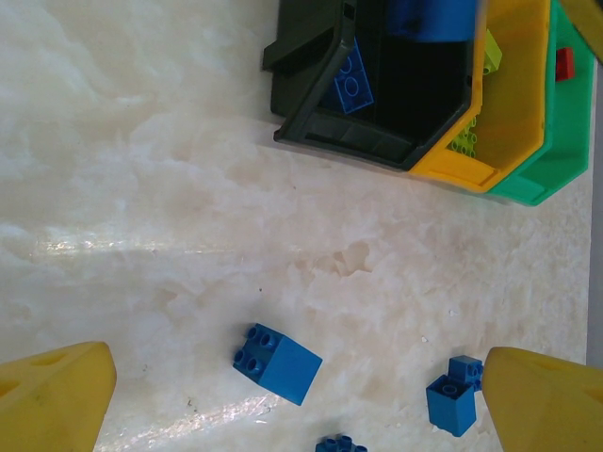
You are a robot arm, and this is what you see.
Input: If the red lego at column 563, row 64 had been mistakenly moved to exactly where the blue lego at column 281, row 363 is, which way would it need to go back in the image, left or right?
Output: right
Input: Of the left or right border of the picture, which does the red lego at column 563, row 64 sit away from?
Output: left
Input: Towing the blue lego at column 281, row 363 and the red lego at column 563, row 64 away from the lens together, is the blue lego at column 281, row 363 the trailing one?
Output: yes
